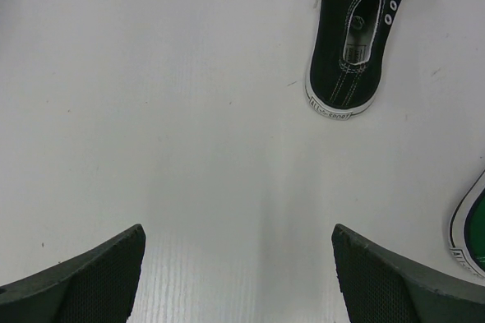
<question>If the outer green sneaker at pixel [477, 230] shifted slightly left in the frame, would the horizontal distance between the outer green sneaker at pixel [477, 230] and the black canvas sneaker at pixel [356, 18] shrink?</question>
<answer>Yes</answer>
<question>In this photo, which way should my eyes move to go from the outer green sneaker at pixel [477, 230] to the black canvas sneaker at pixel [356, 18], left or right?</question>
<answer>Left</answer>
<question>After a quarter turn clockwise of the image, which of the outer green sneaker at pixel [477, 230] or the black canvas sneaker at pixel [356, 18] lies closer to the left edge?</question>
<answer>The outer green sneaker</answer>
